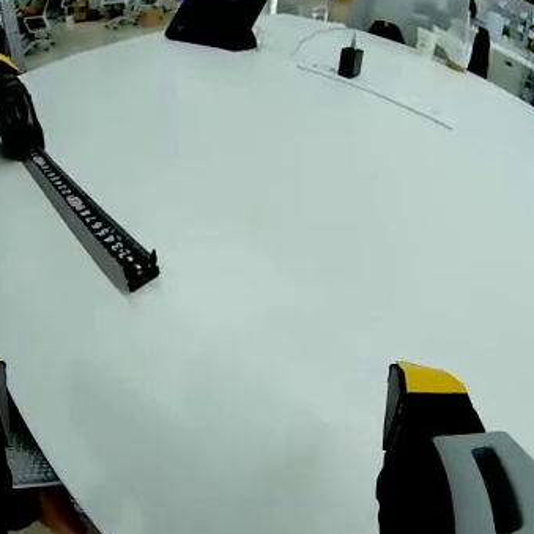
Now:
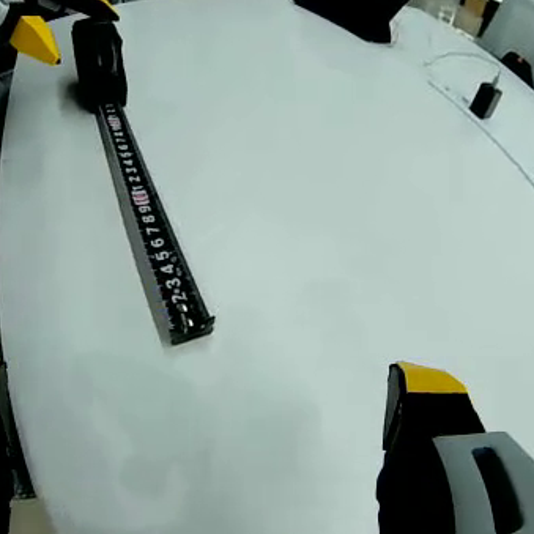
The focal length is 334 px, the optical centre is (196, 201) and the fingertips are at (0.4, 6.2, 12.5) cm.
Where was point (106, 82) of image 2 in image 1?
[25, 134]
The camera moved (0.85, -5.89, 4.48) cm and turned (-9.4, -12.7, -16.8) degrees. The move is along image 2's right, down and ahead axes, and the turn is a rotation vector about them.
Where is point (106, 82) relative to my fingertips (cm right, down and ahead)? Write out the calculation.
In image 1: (25, 134)
Lens distortion: too large to triangulate
Depth by eye ≈ 29.2 cm
Right of the camera ≈ -8.5 cm
Down from the camera ≈ -11.2 cm
Offset = (right, down, depth) − fingertips = (-8.5, -11.2, 29.2) − (0.4, 6.2, 12.5) = (-8.9, -17.4, 16.7) cm
Would closing now pinch that exact spot? no
